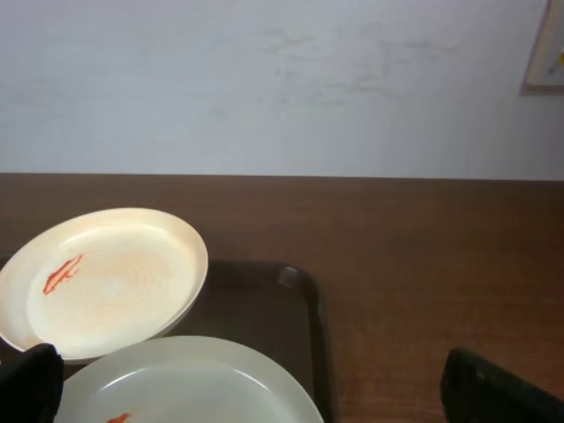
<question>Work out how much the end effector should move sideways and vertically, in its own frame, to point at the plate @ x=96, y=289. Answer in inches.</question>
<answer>left 5.6 inches / down 5.4 inches</answer>
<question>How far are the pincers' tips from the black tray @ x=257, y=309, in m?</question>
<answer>roughly 0.265 meters</answer>
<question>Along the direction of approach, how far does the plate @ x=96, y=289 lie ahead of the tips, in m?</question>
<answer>roughly 0.232 meters</answer>
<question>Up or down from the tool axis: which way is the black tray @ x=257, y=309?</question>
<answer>down</answer>
